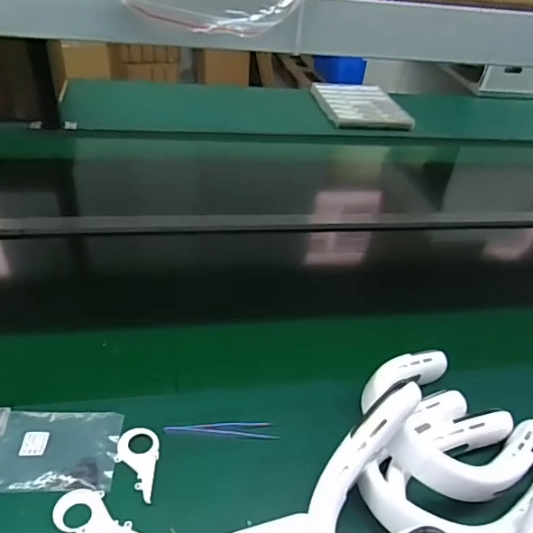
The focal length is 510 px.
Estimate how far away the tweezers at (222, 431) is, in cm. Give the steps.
Edges: (163, 427), (271, 427)
Physical size across the line of sight ≈ 12.7 cm
Size in pixels = 271 - 163 = 108 px
Distance = focal length × physical size / size in pixels = 510 × 12.7 / 108 = 60.0 cm
